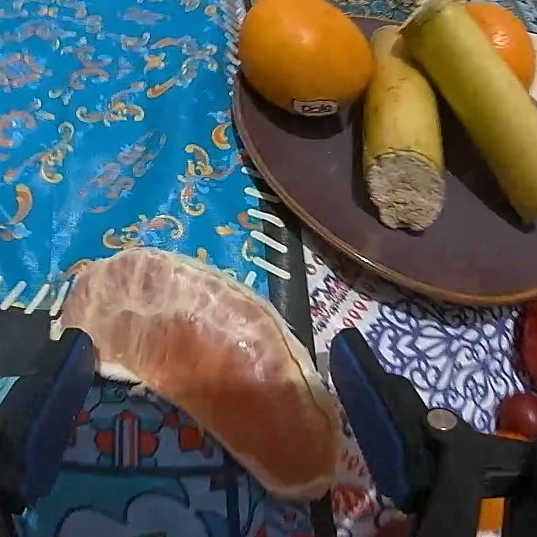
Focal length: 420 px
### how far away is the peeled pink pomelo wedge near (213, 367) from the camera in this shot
~12.1 centimetres

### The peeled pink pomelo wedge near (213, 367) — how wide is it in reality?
~4.3 centimetres

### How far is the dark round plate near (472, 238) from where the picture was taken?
~15.9 centimetres

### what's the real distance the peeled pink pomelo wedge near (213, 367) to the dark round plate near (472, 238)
~12.6 centimetres

